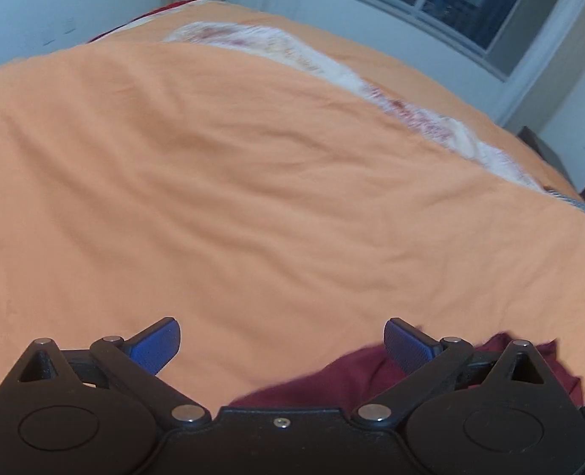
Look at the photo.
The camera sees the spot at pixel (25, 341) at a depth of 200 millimeters.
The camera sees the spot at pixel (397, 25) at a depth of 1881 millimeters.
Along the optical axis, the spot at pixel (382, 19) is offset behind the spot at pixel (146, 234) by 1567 millimeters.
The spot at pixel (272, 242) has a depth from the camera of 344 millimeters.
The actual distance between the spot at pixel (334, 286) and the spot at pixel (51, 78) is close to 504 millimeters.
The z-distance from the camera to the spot at pixel (51, 78) is 336 millimeters.
